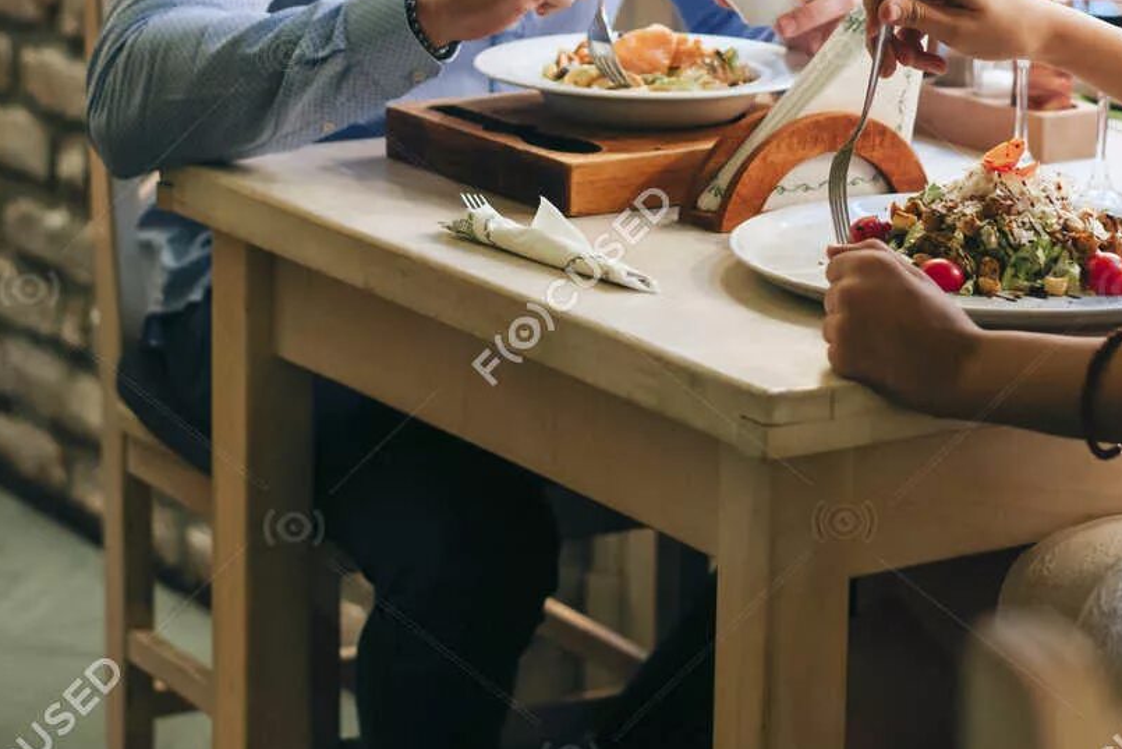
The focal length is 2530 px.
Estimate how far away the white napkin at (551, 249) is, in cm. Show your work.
Edges: (451, 220), (657, 289)
Physical span across the view ≈ 14.2 cm
Span in pixels = sqrt((657 - 451)^2 + (289 - 220)^2) = 217 px
Distance = focal length * physical span / span in pixels = 2530 * 14.2 / 217 = 165.6 cm
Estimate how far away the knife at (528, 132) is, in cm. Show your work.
Edges: (434, 105), (600, 152)
Physical span across the view ≈ 13.1 cm
Span in pixels = sqrt((600 - 434)^2 + (152 - 105)^2) = 173 px
Distance = focal length * physical span / span in pixels = 2530 * 13.1 / 173 = 191.6 cm
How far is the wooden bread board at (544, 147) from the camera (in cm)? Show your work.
Edges: (384, 130), (713, 169)
Physical span across the view ≈ 24.3 cm
Span in pixels = sqrt((713 - 384)^2 + (169 - 130)^2) = 331 px
Distance = focal length * physical span / span in pixels = 2530 * 24.3 / 331 = 185.7 cm
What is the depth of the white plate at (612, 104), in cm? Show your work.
Edges: (480, 73), (795, 76)
Physical span across the view ≈ 24.1 cm
Span in pixels = sqrt((795 - 480)^2 + (76 - 73)^2) = 315 px
Distance = focal length * physical span / span in pixels = 2530 * 24.1 / 315 = 193.6 cm
